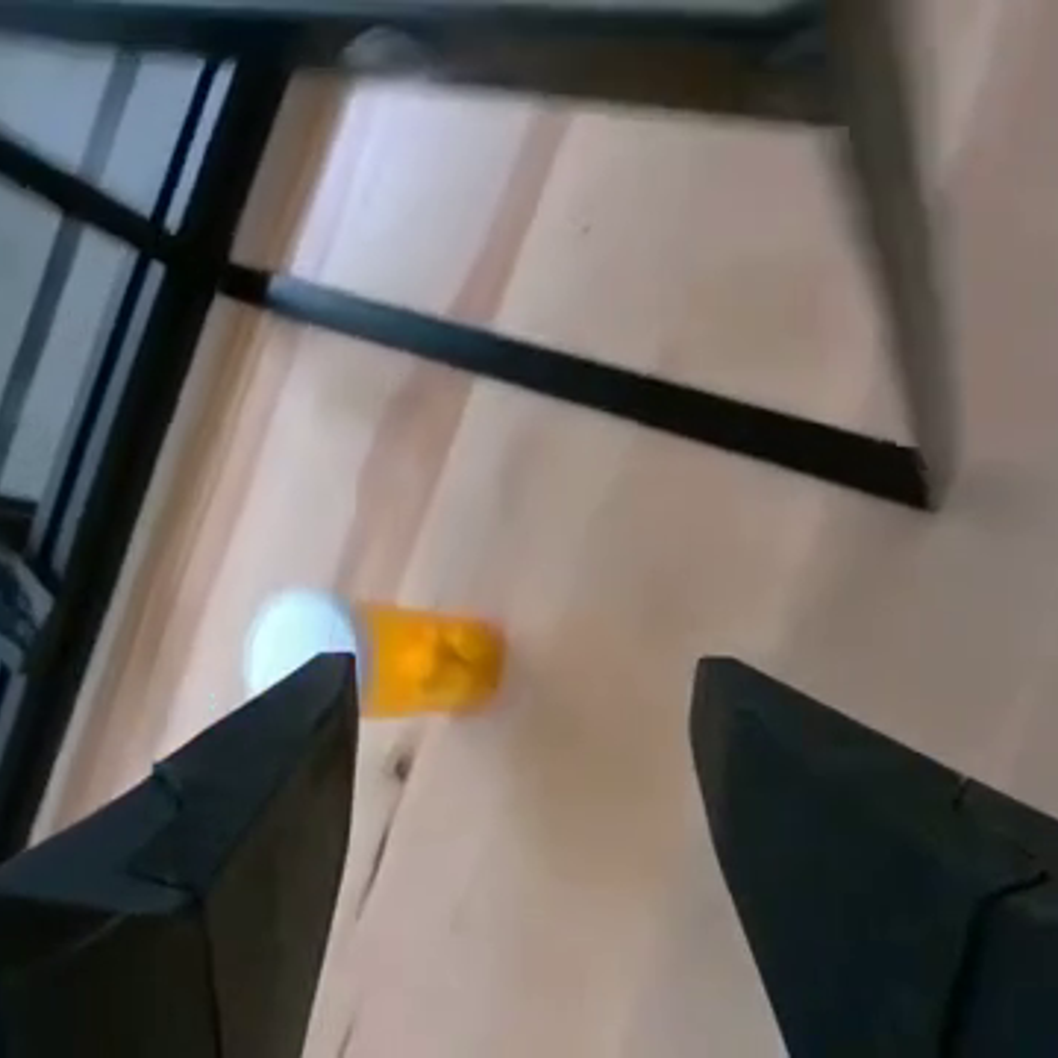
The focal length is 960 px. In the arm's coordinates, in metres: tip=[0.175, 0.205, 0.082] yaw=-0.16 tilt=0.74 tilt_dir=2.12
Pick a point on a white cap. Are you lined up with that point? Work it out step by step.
White cap: pixel (304, 630)
Going straight down, the gripper lands at: (760, 708)
Error right in the image ≈ -0.064 m
Error up in the image ≈ 0.013 m
Image right, in the arm's axes = (cos(yaw), sin(yaw)) = (cos(-0.16), sin(-0.16)) = (0.987, -0.159)
Image up, in the arm's axes = (-sin(yaw), cos(yaw)) = (0.159, 0.987)
Move = error right * image right + error up * image up = -0.064 * (0.987, -0.159) + 0.013 * (0.159, 0.987) = (-0.061, 0.023) m
New position = tip + move = (0.175, 0.205) + (-0.061, 0.023) = (0.114, 0.228) m
Length of the move = sqrt((-0.061)^2 + 0.023^2) = 0.065 m
Lined up (within 0.02 m)? 0.065 >= 0.02, so no
